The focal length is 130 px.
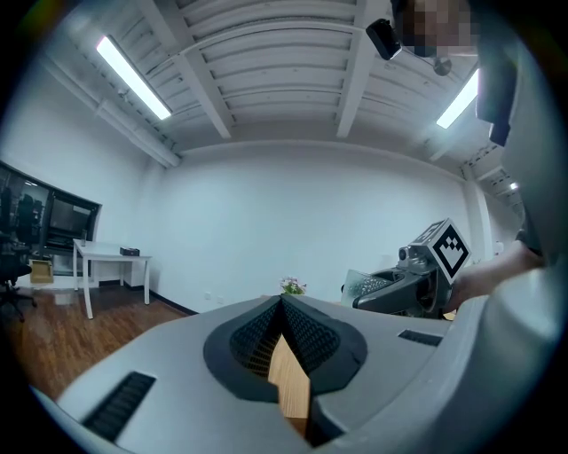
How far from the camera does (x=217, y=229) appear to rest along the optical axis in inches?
64.86

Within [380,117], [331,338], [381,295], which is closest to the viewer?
[331,338]

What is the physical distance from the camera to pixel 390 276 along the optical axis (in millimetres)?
182

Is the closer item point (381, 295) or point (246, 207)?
point (381, 295)

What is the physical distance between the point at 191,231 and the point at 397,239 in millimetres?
2743

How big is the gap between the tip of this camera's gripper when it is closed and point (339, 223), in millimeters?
1532

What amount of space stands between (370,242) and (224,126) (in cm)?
242.3

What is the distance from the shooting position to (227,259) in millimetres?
1568

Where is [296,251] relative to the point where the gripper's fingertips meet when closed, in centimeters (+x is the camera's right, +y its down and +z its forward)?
(14.1, 24.5, 138.9)

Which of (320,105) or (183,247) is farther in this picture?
(183,247)

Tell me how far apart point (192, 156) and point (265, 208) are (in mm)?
1745

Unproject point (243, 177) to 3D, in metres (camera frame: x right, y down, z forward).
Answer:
(-0.544, -0.645, 1.727)

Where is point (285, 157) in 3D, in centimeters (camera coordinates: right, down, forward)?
(2.2, -92.3, 171.0)

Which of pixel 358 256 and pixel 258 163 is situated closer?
pixel 358 256

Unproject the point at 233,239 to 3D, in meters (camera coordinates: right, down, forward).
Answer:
(-0.617, 0.183, 1.600)

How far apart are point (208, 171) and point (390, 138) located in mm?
2835

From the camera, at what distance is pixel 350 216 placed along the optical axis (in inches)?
58.90

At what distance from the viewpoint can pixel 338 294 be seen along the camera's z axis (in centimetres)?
135.9

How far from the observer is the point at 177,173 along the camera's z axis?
1913 mm

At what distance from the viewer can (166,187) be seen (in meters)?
1.895

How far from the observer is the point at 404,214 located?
1.416 meters

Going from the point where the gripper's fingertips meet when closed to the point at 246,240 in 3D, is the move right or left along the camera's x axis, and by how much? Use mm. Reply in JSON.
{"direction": "left", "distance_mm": 460}

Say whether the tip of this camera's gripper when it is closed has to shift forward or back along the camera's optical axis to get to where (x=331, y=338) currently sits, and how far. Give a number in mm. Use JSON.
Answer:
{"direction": "back", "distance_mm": 55}

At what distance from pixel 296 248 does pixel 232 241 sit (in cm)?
79.8

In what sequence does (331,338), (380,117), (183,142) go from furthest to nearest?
1. (183,142)
2. (380,117)
3. (331,338)

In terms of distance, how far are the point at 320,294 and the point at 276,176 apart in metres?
1.531

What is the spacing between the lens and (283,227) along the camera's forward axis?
5.118 ft
